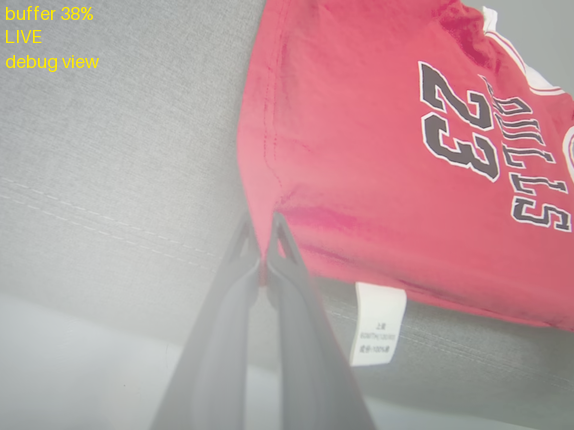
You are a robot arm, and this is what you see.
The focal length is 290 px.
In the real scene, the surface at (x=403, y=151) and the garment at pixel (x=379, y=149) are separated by 26 mm, point to point.
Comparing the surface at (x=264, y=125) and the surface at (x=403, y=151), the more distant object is the surface at (x=403, y=151).
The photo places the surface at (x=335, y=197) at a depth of 157 mm.
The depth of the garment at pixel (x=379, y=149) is 196 mm.
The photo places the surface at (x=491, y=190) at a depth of 245 mm.
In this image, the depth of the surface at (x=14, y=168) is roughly 115 mm.
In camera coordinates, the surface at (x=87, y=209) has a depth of 128 mm.
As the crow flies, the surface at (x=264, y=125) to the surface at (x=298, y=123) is 27 mm.
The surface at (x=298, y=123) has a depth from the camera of 168 mm.
